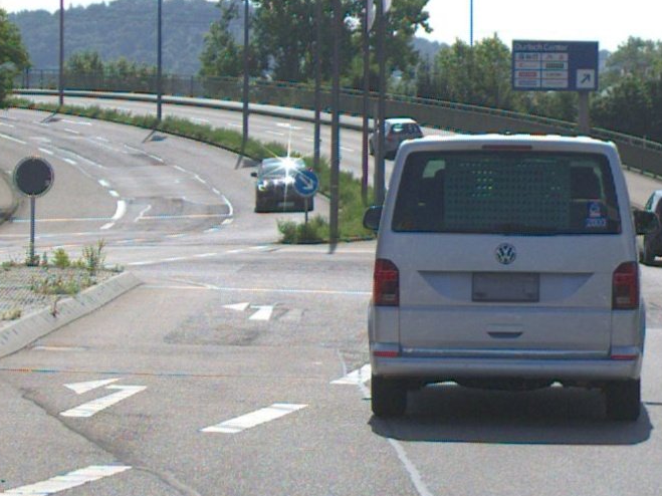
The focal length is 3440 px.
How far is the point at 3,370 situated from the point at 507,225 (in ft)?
21.3

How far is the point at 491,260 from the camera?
22.3 metres

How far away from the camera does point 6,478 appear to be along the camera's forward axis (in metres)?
17.9

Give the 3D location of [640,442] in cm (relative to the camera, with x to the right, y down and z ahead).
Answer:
(194, 121, 2169)

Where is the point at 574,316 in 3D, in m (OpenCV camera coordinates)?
(1.57, 0.44, 22.22)

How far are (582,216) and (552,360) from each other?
0.95 meters

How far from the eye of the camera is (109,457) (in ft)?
63.9

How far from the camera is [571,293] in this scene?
22205 mm

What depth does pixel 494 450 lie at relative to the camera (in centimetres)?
2048

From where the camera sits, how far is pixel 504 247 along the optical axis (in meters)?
22.3

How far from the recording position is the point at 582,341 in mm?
22207

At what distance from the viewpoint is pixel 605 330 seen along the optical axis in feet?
72.8

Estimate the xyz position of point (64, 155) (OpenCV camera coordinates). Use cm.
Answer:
(-436, -151, 5617)

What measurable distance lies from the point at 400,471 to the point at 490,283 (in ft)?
11.2

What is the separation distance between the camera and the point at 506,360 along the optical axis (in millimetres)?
22278
